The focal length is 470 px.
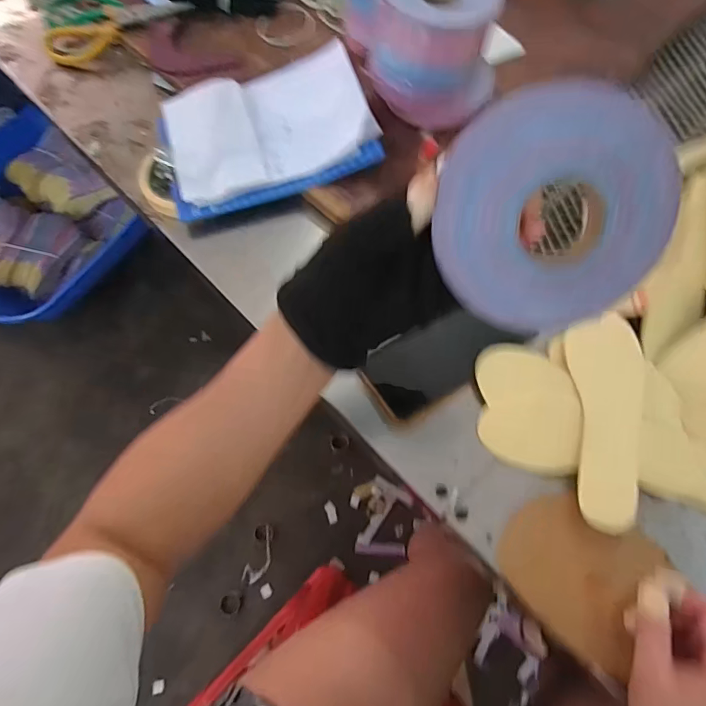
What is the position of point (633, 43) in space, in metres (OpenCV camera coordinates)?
(0.352, -0.388, 0.583)

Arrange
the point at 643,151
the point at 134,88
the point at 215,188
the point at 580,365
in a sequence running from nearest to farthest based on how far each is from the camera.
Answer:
the point at 643,151 < the point at 580,365 < the point at 215,188 < the point at 134,88

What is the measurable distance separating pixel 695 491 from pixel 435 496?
0.687 feet

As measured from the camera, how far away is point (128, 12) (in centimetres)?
57.3

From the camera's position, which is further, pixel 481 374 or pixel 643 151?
pixel 481 374

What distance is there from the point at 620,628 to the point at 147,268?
1.223 m

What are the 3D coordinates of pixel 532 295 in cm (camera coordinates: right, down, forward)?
(9.2, -2.9, 23.8)

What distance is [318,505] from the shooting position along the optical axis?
3.491ft

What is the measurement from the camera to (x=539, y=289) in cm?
23.6

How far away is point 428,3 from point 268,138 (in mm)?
199

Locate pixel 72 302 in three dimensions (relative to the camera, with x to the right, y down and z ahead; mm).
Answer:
(-690, -125, 1144)

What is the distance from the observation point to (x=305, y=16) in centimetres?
59.0

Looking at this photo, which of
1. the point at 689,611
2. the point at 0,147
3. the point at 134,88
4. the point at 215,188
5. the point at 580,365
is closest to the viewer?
the point at 689,611

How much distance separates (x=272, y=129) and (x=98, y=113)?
0.232 meters

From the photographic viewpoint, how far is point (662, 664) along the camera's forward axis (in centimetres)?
29.3

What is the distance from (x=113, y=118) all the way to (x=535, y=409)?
0.570m

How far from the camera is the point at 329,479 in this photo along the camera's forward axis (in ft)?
3.544

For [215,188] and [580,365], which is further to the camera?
[215,188]

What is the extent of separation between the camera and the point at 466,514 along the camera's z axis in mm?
381

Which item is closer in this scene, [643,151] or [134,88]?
[643,151]

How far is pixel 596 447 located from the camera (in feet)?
1.250

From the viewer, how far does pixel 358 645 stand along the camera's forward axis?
447 millimetres

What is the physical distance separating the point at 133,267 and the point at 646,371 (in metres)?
1.177
